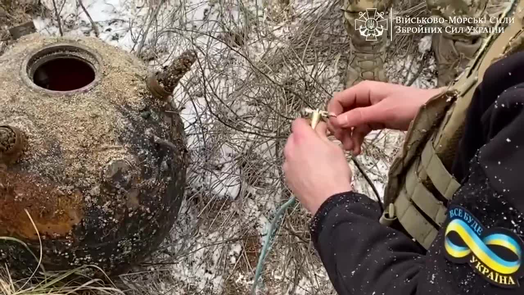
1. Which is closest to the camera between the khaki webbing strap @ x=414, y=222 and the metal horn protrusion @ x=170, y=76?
the khaki webbing strap
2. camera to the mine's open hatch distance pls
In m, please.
2.27 meters
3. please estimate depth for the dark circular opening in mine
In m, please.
2.29 meters
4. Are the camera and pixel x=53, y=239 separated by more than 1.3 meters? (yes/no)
yes
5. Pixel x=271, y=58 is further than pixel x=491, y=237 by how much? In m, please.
1.84 meters
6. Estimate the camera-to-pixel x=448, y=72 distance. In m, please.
3.05 meters
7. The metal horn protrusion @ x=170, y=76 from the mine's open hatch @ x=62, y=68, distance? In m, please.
0.32 meters
